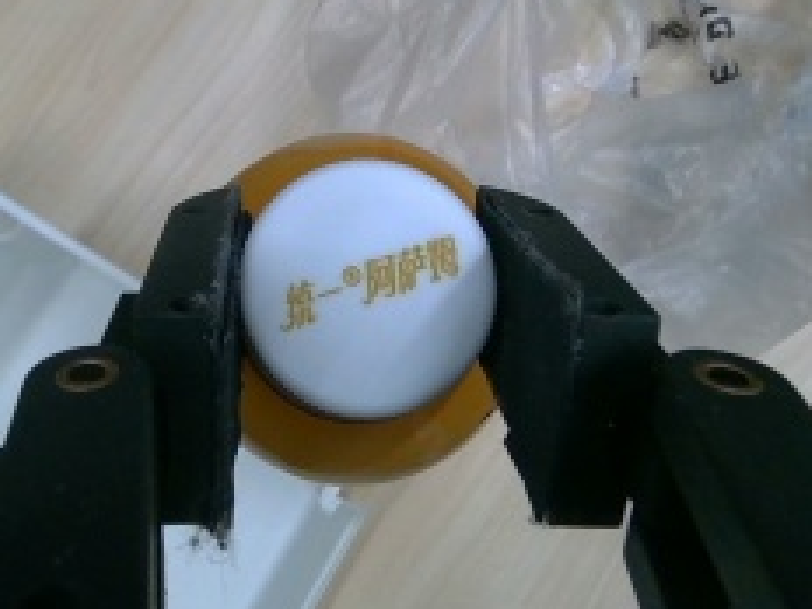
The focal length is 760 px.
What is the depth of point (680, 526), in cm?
6.6
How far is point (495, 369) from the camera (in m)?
0.09
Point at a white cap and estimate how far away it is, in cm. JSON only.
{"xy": [369, 267], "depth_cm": 9.1}
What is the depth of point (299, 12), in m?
0.40
